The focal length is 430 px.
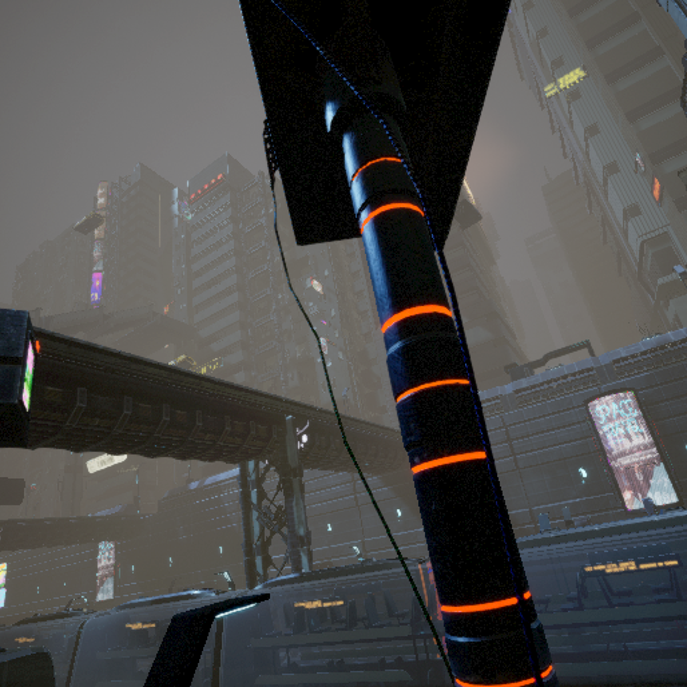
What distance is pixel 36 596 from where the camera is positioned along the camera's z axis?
50.0 m

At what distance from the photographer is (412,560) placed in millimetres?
12029

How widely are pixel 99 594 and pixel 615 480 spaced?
4842 centimetres

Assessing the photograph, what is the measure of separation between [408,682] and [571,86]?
211 ft

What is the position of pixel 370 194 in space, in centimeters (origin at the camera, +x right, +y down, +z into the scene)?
(11, -58, 171)

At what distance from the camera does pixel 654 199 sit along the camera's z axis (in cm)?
4437

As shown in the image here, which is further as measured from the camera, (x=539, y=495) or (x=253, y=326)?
(x=253, y=326)

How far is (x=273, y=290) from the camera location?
192ft

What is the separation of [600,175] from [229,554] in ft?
189

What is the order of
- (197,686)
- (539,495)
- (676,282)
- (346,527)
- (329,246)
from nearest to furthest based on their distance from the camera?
1. (197,686)
2. (539,495)
3. (346,527)
4. (676,282)
5. (329,246)

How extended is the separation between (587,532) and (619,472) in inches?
659

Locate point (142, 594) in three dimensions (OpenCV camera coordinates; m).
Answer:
(-19.22, 24.14, 40.59)

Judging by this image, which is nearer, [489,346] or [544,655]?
[544,655]

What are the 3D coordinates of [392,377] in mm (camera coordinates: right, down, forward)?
(172, 121, 1467)

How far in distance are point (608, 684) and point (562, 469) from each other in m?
18.1

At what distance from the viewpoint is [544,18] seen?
58.6 metres

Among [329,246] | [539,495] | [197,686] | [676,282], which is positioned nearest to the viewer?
[197,686]

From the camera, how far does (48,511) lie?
3141 inches

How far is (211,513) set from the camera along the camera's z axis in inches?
1525

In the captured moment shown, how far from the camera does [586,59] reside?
5188 cm

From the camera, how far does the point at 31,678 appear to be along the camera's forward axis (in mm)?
10436

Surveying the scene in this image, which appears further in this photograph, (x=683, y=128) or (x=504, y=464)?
(x=683, y=128)

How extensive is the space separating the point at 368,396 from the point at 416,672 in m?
37.7
